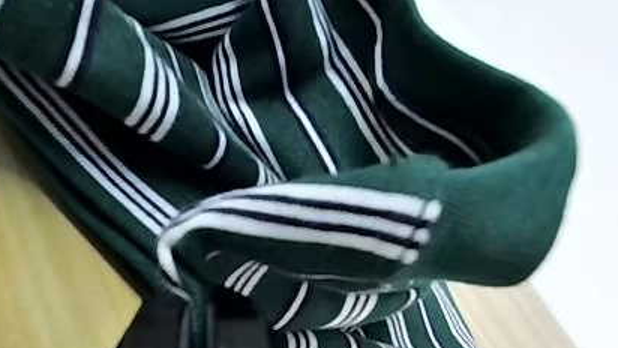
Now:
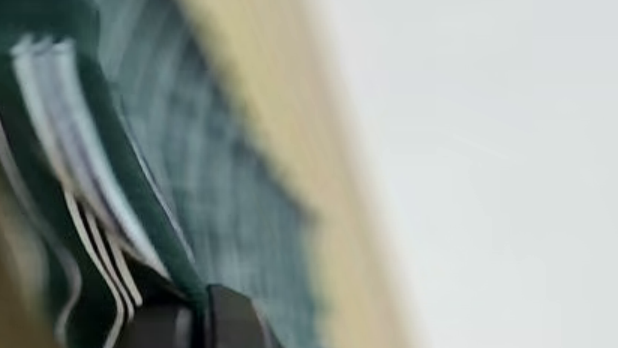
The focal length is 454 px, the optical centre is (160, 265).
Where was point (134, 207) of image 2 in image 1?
moved
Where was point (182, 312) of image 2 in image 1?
on the gripper
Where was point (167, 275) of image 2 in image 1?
moved
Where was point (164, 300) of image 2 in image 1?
on the gripper
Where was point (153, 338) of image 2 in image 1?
on the gripper
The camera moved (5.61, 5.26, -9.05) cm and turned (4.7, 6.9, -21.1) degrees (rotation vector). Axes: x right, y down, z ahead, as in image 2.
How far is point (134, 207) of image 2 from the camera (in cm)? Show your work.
Match in image 1: it moved, so can't triangulate
Estimated depth: about 9.0 cm
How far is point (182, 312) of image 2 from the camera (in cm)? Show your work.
Match in image 1: it moves with the camera, so can't triangulate
Estimated depth: about 7.5 cm
